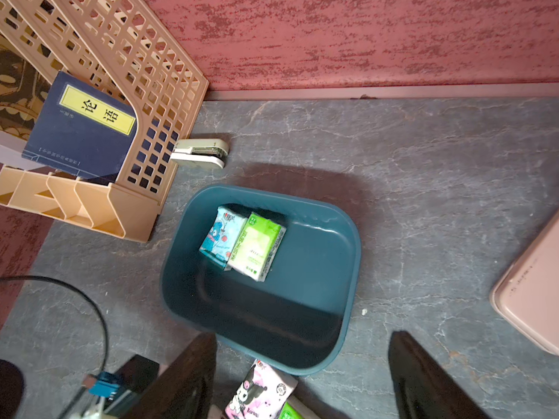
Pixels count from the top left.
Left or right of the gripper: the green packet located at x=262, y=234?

Left, I think.

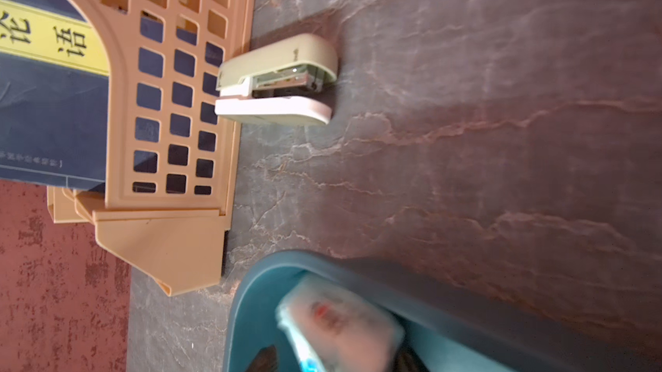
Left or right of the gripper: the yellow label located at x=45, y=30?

Left, I think.

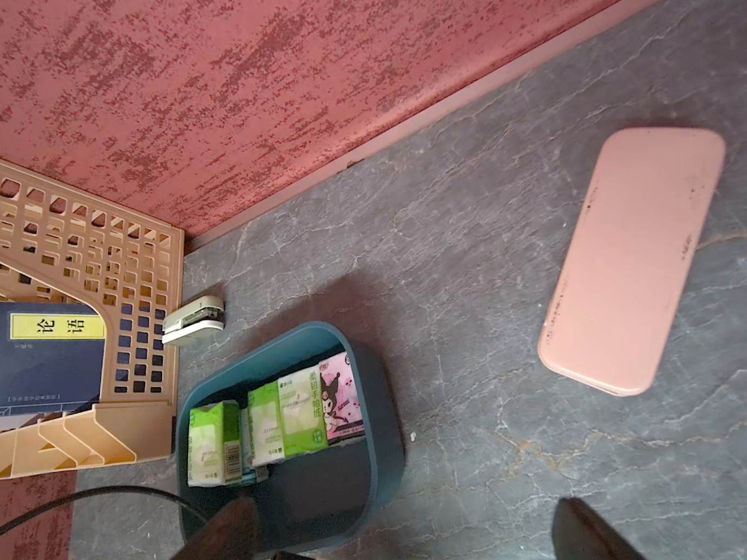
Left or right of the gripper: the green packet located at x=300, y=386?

Left, I think.

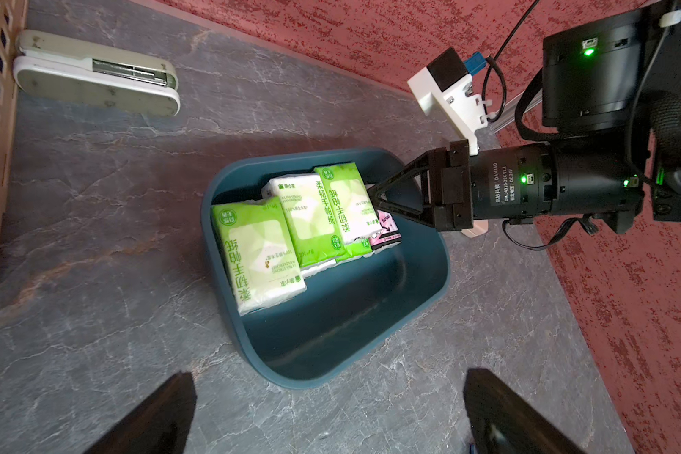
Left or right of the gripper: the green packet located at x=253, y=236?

Left, I think.

